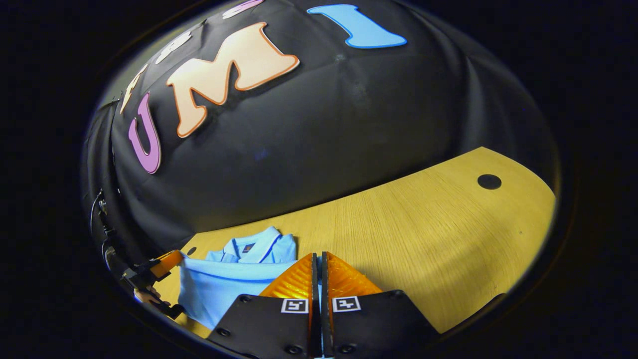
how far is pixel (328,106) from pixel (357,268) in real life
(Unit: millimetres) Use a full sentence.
From pixel (357,268) to pixel (328,106) it is 331 mm.
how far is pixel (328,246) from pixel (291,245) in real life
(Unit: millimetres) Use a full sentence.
From pixel (291,245) to pixel (328,246) it is 73 mm.
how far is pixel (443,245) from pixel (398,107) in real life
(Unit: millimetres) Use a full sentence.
From pixel (398,107) to pixel (443,245) it is 314 mm.
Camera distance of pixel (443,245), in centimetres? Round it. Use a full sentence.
Along the camera's viewing axis, pixel (443,245) is 15 cm out.
